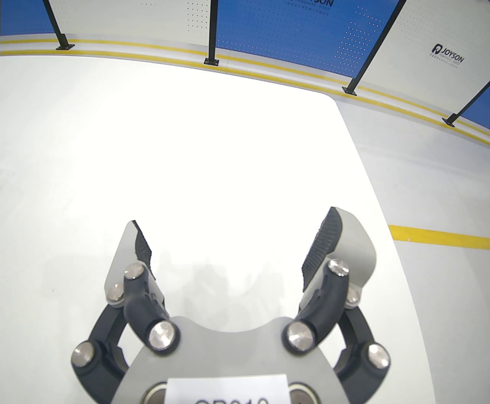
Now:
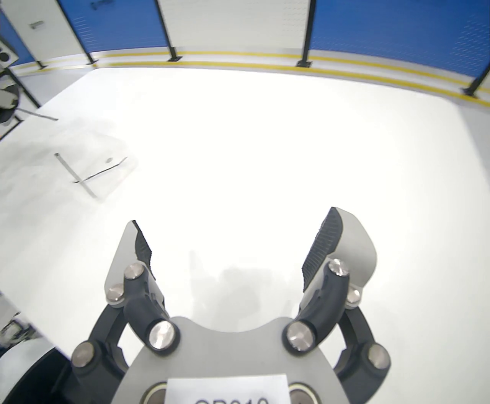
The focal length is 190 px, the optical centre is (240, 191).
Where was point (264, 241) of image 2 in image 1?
[169, 249]
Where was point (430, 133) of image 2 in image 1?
[315, 124]
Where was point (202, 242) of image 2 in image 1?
[89, 268]
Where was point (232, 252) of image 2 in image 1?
hidden
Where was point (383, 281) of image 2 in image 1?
[288, 262]
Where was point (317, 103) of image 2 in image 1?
[218, 98]
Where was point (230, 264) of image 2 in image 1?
hidden
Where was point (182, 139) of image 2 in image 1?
[55, 141]
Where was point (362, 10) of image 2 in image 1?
[260, 13]
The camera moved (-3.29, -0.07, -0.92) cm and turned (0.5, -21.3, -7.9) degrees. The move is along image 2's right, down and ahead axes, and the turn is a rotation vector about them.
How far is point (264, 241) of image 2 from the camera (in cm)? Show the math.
In image 1: (169, 249)
Lens distortion: small
Without the rotation = (169, 249) rotated by (-0.5, 21.3, 7.9) degrees = (236, 242)
Shift in x = 236 - 264 = -28 px
Pixels from centre = 236 - 240 = -4 px
Depth = (focal length * move right - pixels from centre * move ahead) / shift = (190 * (-3.29) - (-4) * (-0.92)) / (-28) = (-625.1 - 3.68) / (-28) = -628.78 / (-28) = 22.5 cm
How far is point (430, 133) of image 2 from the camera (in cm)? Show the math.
In image 1: (315, 124)
Lens distortion: too large to triangulate
Depth ≈ 30.0 cm
